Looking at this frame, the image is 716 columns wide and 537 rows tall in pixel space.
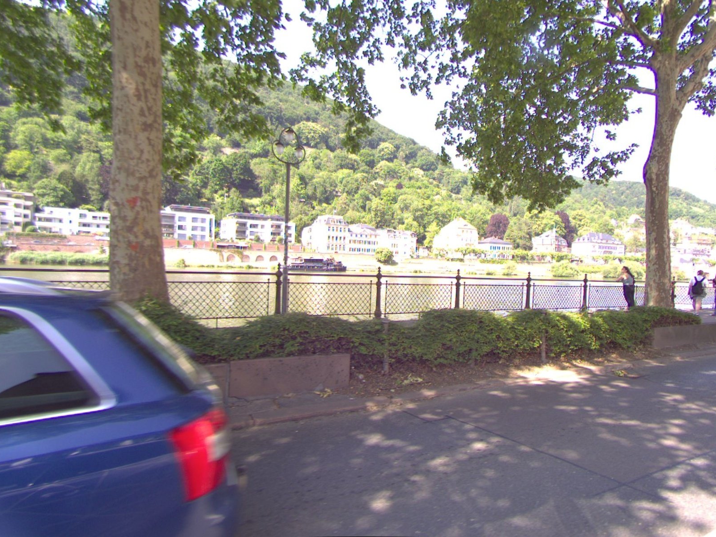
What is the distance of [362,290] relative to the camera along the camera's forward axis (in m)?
10.4

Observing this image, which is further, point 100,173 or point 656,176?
point 656,176

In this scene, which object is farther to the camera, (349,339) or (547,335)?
(547,335)

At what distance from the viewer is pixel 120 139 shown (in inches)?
195

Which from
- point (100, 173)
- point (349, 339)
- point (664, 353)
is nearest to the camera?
point (100, 173)

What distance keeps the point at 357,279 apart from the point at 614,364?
543cm

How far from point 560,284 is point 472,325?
8.95 metres

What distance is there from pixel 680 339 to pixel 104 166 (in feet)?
37.3

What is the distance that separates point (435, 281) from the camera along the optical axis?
11456 mm

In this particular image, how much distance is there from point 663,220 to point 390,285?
6988 mm

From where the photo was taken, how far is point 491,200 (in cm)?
1300

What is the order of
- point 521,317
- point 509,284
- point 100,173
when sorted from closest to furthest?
point 100,173 < point 521,317 < point 509,284

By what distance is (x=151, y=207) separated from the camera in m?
5.21

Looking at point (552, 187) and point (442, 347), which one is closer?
point (442, 347)

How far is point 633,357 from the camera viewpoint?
8.09 meters

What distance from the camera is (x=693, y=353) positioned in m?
8.72

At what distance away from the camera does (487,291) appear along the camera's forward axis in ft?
41.0

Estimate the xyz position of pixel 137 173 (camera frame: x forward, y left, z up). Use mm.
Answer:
(5011, 2473, 1025)

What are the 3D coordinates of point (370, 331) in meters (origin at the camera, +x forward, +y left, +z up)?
(5.88, -0.17, -0.81)

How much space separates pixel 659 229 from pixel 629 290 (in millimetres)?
5190

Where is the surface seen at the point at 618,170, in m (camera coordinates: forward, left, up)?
(13.82, -8.27, 2.98)

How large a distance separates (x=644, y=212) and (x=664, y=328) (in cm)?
309

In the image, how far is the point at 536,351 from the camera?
24.4 feet
